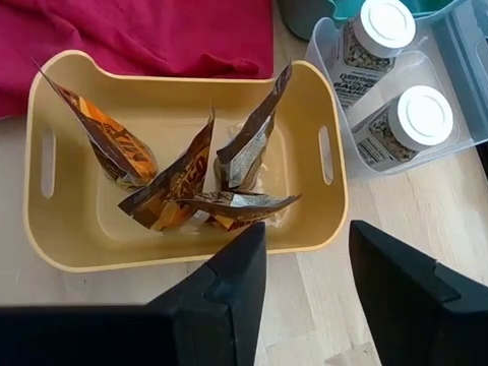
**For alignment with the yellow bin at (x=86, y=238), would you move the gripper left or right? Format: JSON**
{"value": "left"}

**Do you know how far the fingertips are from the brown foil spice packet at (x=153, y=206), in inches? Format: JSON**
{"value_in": 4.1}

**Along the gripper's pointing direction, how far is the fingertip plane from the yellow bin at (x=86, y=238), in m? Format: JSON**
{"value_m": 0.124}

